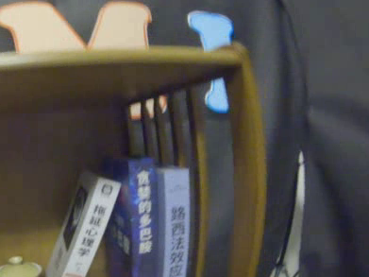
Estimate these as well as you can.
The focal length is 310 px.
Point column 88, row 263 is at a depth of 39 centimetres.
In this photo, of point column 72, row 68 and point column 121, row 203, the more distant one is point column 121, row 203.
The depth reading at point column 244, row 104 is 31 centimetres.
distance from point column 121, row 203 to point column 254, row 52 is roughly 69 centimetres
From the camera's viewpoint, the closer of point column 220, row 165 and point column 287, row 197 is point column 220, row 165.
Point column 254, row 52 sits 89 centimetres from the camera.
